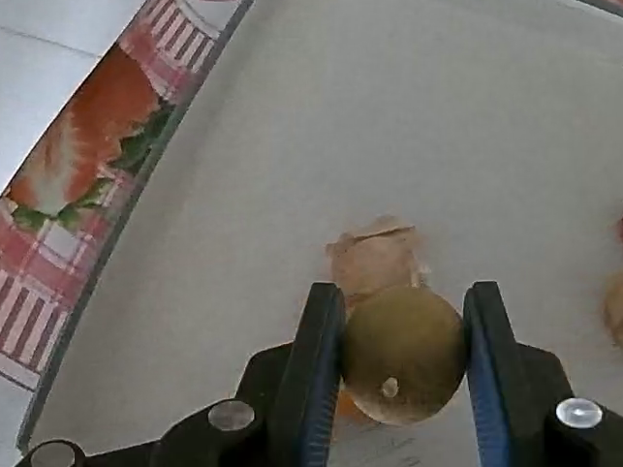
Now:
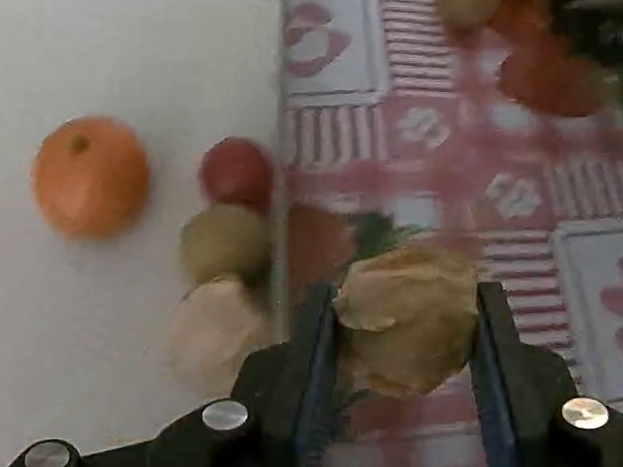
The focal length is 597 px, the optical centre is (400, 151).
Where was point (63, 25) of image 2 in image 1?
[481, 62]
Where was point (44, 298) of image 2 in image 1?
[509, 268]
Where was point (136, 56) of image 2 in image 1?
[548, 106]
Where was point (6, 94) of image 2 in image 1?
[446, 102]
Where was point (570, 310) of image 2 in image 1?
out of view
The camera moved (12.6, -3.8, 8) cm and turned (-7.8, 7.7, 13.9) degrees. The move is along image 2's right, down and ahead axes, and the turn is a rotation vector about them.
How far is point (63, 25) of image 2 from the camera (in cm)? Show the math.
Same point in image 1: (481, 62)
Lens distortion: too large to triangulate
Depth by eye: about 21.8 cm
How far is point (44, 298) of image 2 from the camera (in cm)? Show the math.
Same point in image 1: (509, 268)
Lens distortion: too large to triangulate
Depth by eye: about 15.4 cm
